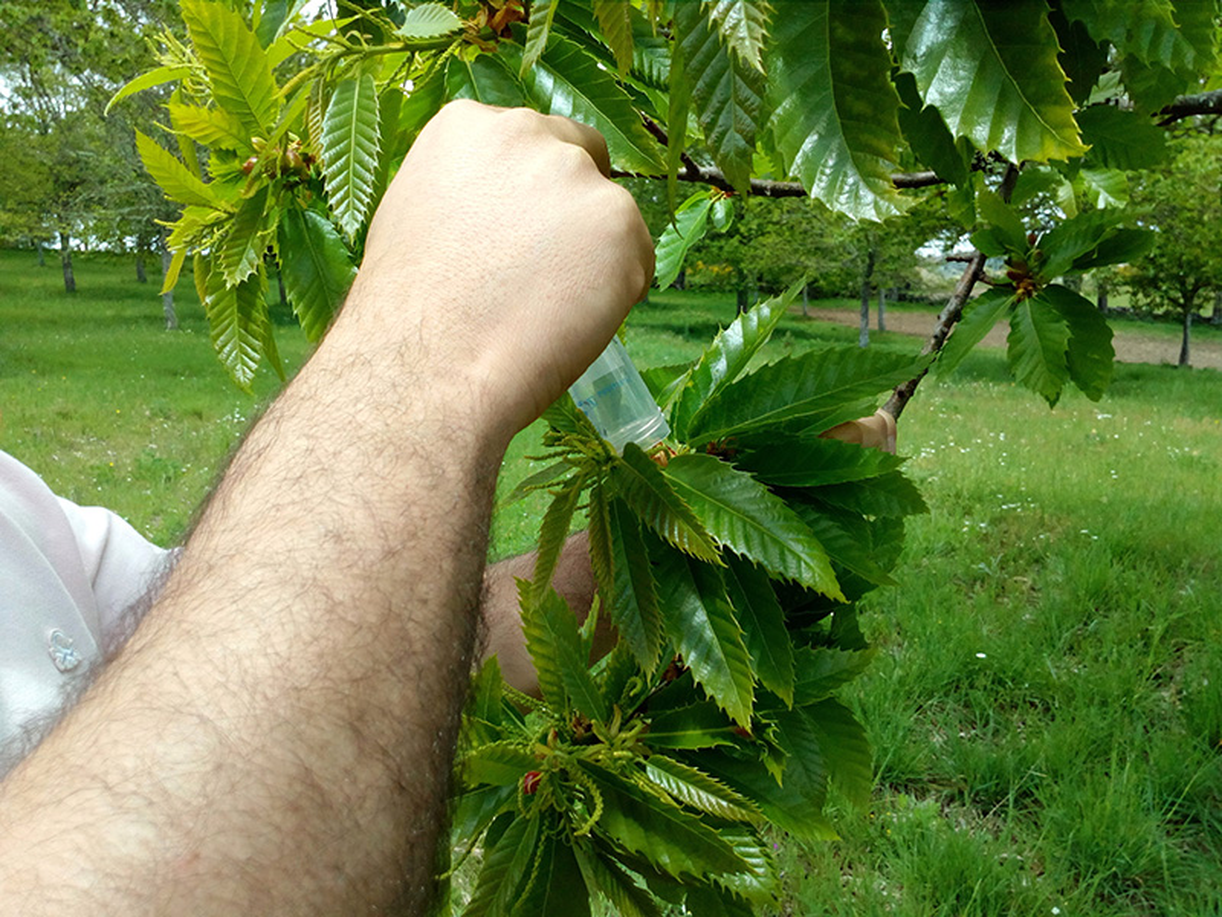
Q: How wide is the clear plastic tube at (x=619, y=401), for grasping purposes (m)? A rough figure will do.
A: I'd say 0.03 meters.
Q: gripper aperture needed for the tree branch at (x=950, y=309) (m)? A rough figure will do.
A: 0.01 meters wide.
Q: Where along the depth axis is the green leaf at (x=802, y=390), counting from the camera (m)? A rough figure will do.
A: Its depth is about 0.50 meters.
